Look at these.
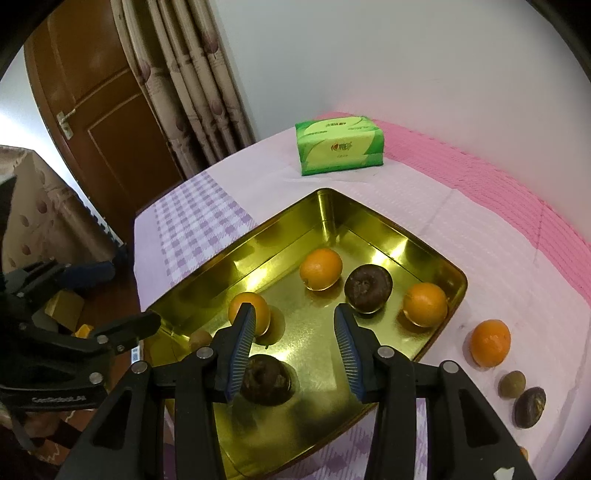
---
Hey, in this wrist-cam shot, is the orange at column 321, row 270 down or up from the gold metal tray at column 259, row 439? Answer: up
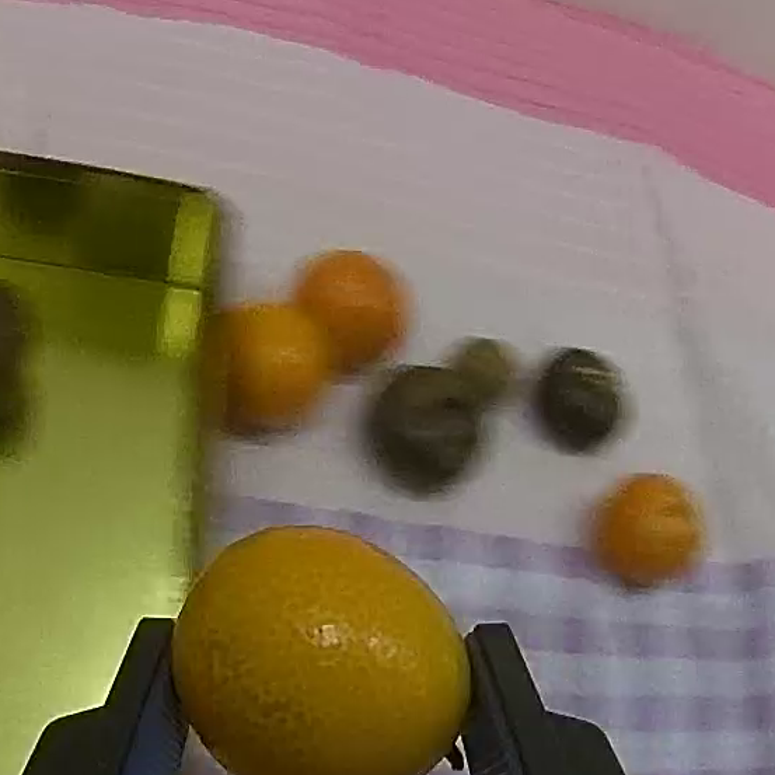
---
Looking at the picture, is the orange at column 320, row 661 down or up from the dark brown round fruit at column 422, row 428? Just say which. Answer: down
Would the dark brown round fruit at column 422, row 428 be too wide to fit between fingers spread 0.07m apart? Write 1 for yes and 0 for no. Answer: 0
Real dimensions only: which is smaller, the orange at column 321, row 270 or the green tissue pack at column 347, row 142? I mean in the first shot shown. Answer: orange
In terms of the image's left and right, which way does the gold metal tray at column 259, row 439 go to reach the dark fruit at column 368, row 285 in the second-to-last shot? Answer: right
